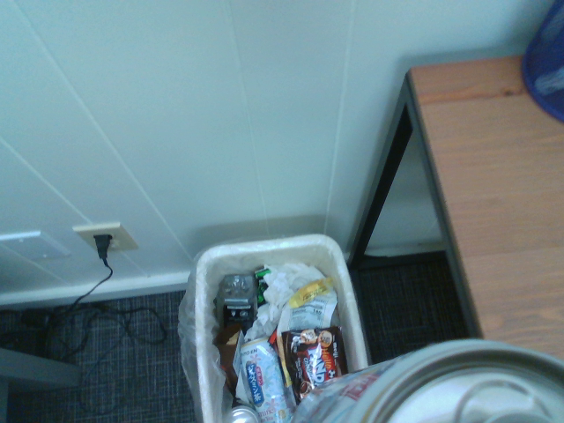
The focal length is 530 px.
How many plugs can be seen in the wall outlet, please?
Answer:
There is one black plug in the wall outlet.
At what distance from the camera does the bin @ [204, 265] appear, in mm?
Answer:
Roughly 865 millimeters from the viewpoint.
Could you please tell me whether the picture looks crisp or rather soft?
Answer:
The picture looks rather soft and a little grainy, without much fine detail.
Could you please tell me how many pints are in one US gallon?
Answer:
Eight pints
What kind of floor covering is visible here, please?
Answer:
Dark carpet
